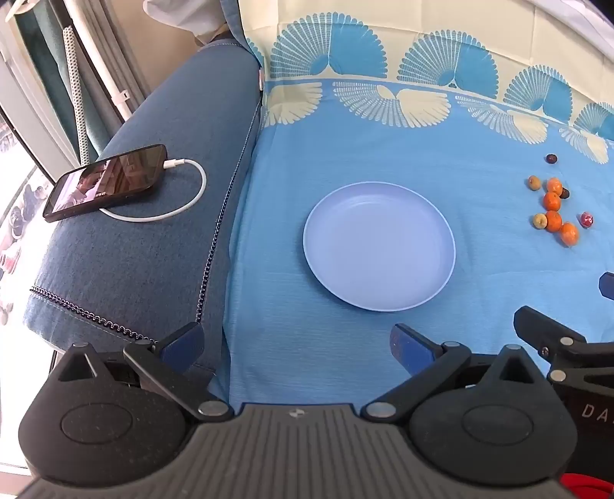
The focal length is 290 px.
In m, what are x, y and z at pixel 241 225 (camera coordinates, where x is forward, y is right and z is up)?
(0.406, -0.083, 0.045)

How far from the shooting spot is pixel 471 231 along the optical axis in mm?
369

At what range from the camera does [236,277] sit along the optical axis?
0.36m

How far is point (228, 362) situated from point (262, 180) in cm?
29.0

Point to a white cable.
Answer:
[204,182]

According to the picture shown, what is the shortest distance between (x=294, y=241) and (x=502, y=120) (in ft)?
1.95

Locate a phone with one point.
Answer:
(105, 182)

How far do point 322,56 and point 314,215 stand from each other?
415mm

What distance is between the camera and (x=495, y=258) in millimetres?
339

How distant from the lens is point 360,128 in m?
0.52

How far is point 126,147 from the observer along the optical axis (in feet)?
0.98

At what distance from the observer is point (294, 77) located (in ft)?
1.83

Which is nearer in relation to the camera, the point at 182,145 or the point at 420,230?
the point at 182,145

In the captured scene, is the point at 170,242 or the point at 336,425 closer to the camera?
the point at 336,425

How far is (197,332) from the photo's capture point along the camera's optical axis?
13.2cm

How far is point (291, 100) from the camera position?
1.912 feet

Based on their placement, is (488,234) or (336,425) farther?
(488,234)

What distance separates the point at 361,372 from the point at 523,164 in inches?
20.43

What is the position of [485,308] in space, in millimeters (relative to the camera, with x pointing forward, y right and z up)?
(306, 240, -66)
